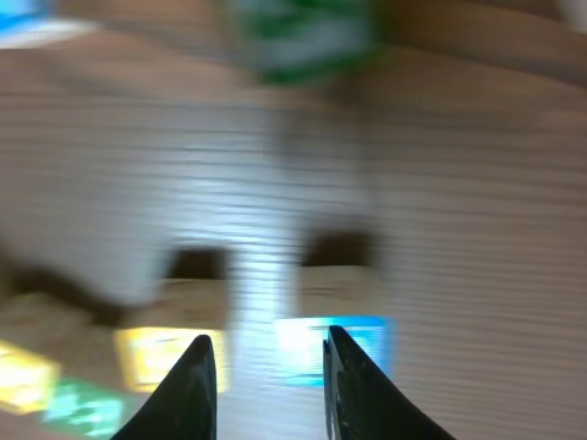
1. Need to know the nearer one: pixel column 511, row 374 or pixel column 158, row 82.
pixel column 158, row 82
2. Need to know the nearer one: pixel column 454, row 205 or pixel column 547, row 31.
pixel column 547, row 31
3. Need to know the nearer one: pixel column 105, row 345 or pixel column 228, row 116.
pixel column 228, row 116
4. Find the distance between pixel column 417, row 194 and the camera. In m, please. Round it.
0.14 m
